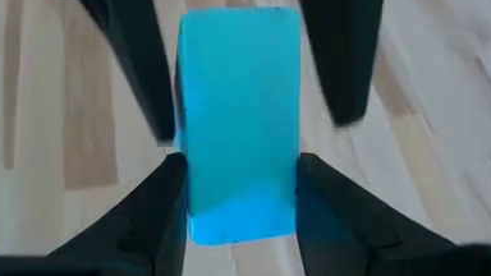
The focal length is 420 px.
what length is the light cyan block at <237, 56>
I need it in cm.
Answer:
5.6 cm.
